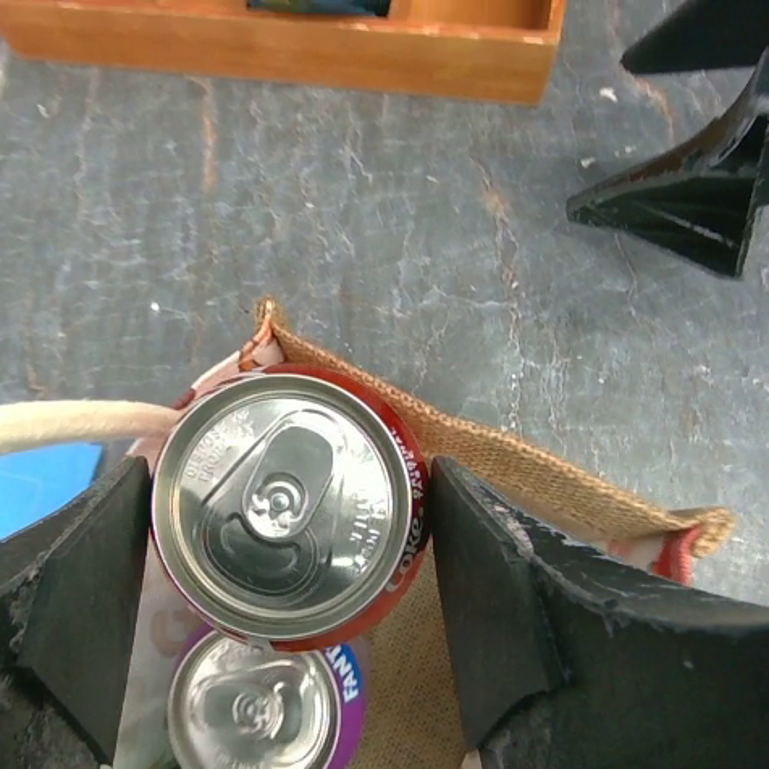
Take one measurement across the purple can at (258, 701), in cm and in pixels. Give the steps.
Real span ~ 6.2 cm
Opposite edges: (168, 701), (364, 701)
Span in pixels = 364 - 168 = 196 px
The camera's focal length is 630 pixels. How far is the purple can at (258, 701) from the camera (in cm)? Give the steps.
Distance = focal length * real span / span in pixels = 630 * 6.2 / 196 = 19.9 cm
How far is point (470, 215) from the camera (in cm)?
35.1
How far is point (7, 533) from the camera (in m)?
0.33
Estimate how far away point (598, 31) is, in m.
0.37
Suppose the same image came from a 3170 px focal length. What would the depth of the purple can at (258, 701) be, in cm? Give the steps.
Distance = focal length * real span / span in pixels = 3170 * 6.2 / 196 = 100.3 cm
